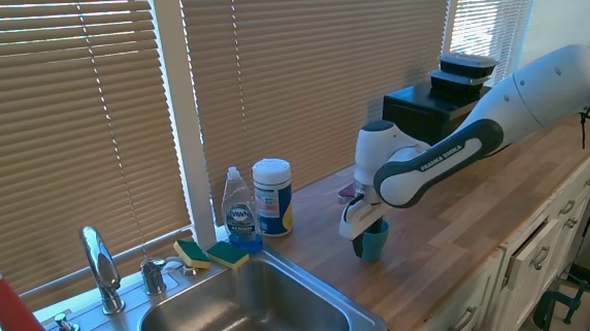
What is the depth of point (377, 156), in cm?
88.4
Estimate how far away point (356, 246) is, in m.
1.033
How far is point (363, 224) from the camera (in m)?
0.979
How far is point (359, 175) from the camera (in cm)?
93.6
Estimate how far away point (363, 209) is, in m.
0.950
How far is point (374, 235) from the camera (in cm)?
109.6
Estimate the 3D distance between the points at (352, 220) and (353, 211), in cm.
1.9
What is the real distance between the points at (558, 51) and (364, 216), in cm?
48.8
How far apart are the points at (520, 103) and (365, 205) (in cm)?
38.2
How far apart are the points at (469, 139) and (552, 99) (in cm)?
13.4
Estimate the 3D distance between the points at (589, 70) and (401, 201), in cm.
35.8
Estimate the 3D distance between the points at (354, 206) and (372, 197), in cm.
4.7
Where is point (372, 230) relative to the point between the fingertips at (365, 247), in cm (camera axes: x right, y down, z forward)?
2.0, -4.5, 0.6
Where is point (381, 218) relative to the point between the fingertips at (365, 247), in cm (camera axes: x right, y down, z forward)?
3.5, -7.9, -2.7
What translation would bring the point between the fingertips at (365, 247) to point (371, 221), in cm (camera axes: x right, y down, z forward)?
0.4, -7.2, -7.9
